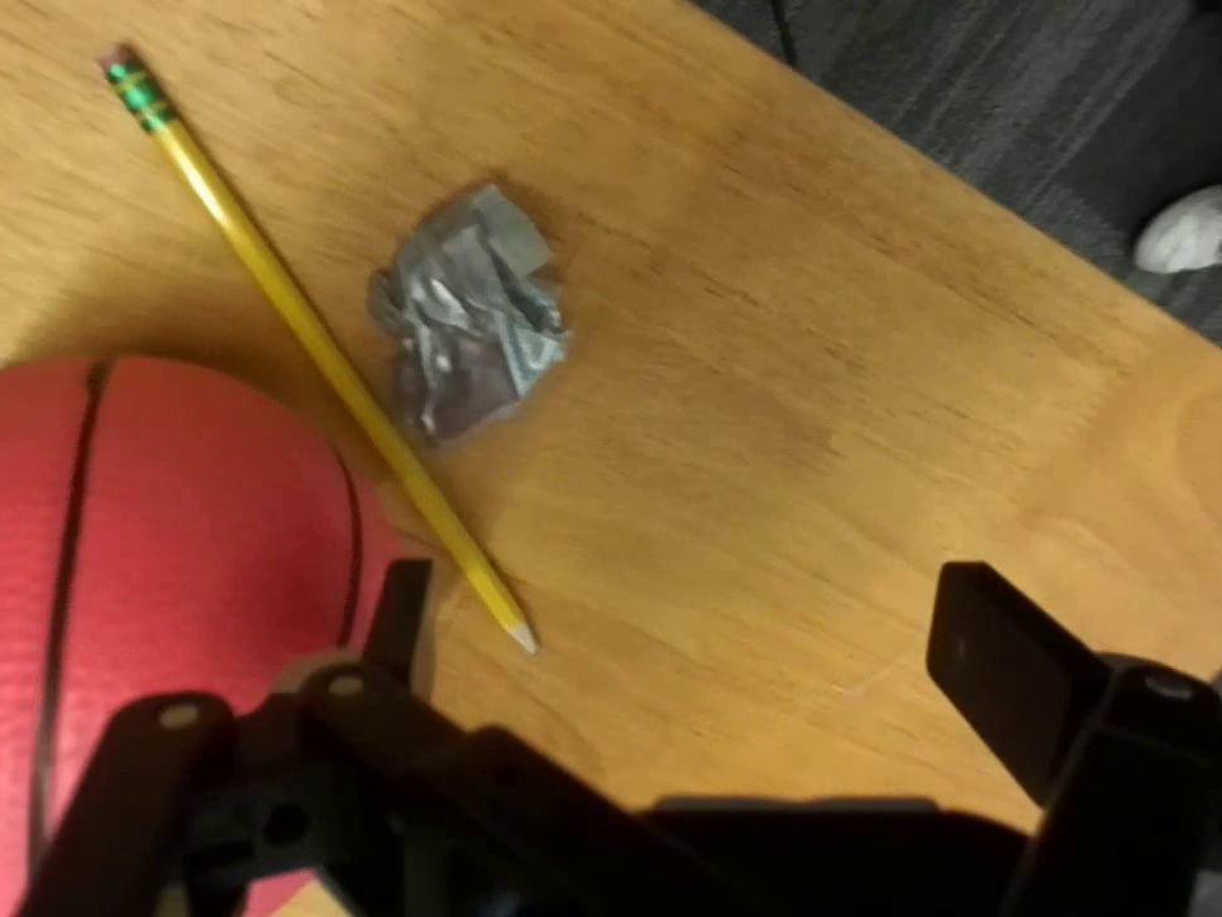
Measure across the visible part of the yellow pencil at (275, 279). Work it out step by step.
Physical size ~ 18.1 cm
Opposite edges: (111, 52), (538, 643)
Size in the image = sqrt((538 - 111)**2 + (643 - 52)**2) = 729 px
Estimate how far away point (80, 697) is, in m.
0.140
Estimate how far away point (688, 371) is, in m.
0.238
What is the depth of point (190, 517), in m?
0.155
